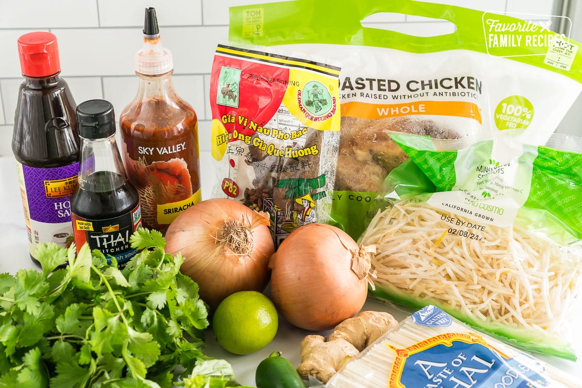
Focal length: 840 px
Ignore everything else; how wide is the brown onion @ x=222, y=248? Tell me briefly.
roughly 0.099 m
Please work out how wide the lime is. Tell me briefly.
Roughly 0.057 m.
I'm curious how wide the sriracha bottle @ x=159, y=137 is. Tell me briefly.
Something like 0.068 m.
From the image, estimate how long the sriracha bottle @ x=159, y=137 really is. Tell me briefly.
It's about 0.207 m long.
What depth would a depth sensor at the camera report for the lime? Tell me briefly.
Looks like 0.710 m.
